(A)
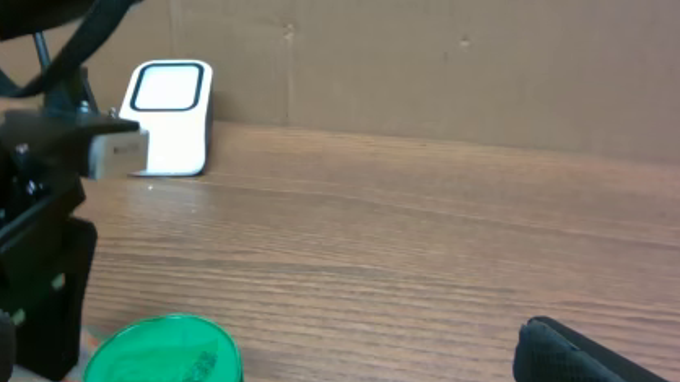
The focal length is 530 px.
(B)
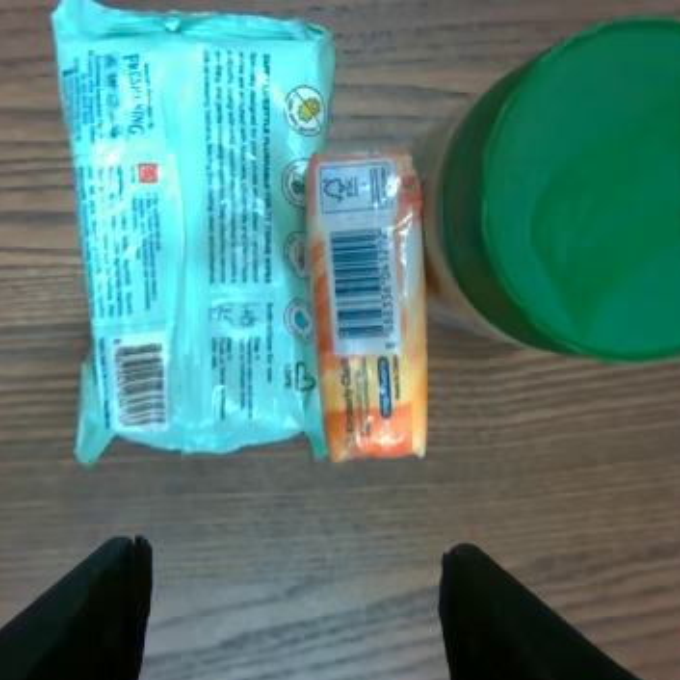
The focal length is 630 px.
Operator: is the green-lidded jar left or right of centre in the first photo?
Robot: left
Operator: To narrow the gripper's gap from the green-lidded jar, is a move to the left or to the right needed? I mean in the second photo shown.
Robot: right
